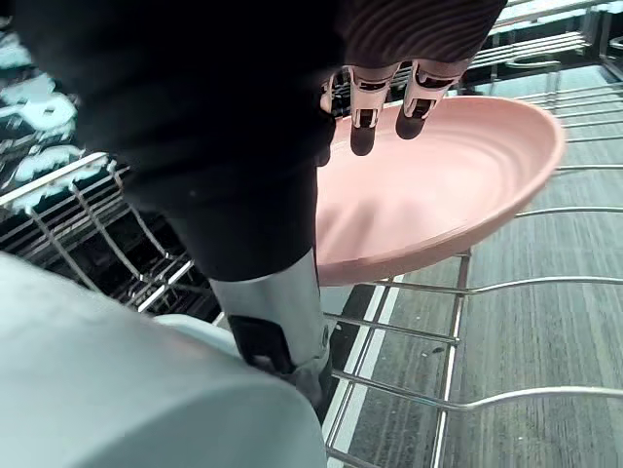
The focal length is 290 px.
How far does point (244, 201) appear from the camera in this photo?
0.06 metres

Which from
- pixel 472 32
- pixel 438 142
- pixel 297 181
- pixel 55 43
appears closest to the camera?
pixel 55 43

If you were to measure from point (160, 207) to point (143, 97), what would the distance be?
2.2cm

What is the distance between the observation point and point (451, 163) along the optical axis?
7.10 inches

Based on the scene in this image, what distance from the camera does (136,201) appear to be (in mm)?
62

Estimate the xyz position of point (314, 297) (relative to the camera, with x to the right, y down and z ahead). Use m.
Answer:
(0.003, 0.015, 0.082)

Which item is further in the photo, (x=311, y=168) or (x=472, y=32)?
(x=472, y=32)

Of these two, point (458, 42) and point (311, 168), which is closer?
point (311, 168)

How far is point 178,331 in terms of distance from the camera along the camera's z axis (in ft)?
0.25

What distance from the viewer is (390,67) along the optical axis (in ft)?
0.37

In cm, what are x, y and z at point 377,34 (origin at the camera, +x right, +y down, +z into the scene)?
(2.4, -6.8, 9.5)

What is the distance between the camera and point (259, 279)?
0.07m

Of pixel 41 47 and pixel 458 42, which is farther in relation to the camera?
pixel 458 42

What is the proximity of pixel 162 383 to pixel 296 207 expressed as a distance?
44mm

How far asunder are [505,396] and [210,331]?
17.6cm

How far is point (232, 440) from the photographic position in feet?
0.20

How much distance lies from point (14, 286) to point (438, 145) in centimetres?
21.9

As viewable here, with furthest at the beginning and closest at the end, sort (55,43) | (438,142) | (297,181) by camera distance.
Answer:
(438,142), (297,181), (55,43)

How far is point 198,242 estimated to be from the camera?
67mm

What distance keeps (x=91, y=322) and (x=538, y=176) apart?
5.94 inches

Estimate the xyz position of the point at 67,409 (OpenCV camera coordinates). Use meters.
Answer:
(-0.038, 0.026, 0.047)

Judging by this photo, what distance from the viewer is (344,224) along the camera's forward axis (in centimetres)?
16.5

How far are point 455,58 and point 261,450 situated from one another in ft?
0.45
